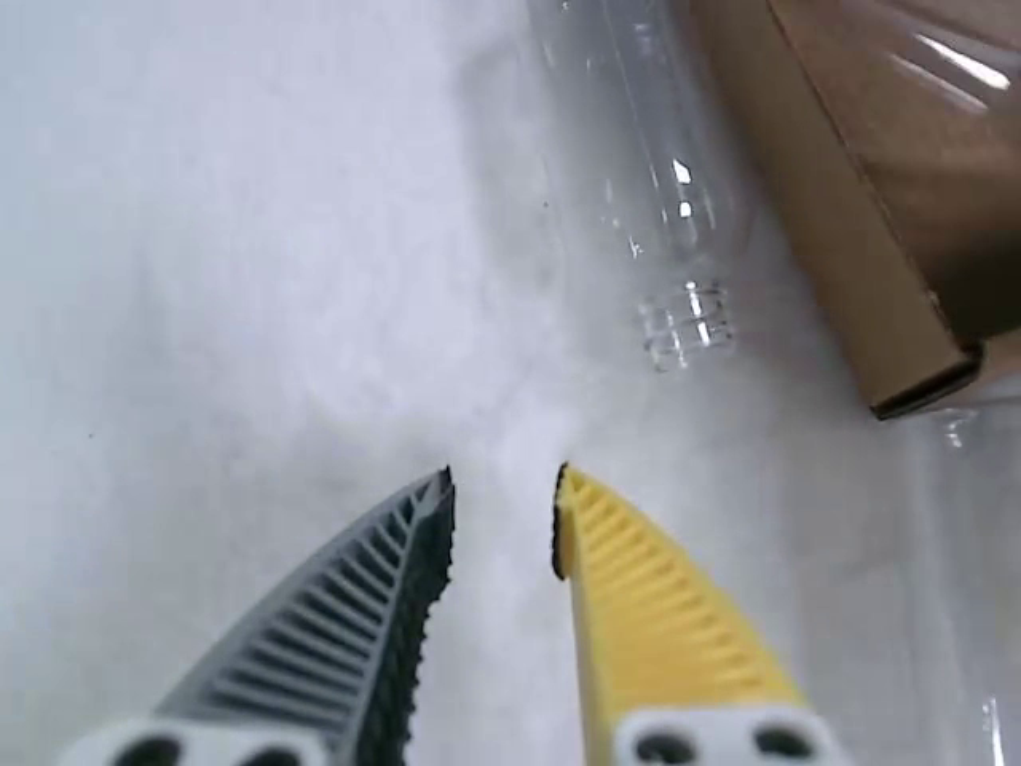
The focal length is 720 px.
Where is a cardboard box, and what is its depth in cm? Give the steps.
Position in the image: (895, 184)
Opposite edges: (782, 217), (991, 122)
Apparent span = sqrt((991 - 782)^2 + (217 - 122)^2) = 230 px
Physical span ≈ 5.9 cm
Depth = focal length * physical span / apparent span = 720 * 5.9 / 230 = 18.5 cm
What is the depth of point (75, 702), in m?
0.189
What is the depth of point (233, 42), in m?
0.239
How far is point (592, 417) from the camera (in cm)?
18.2
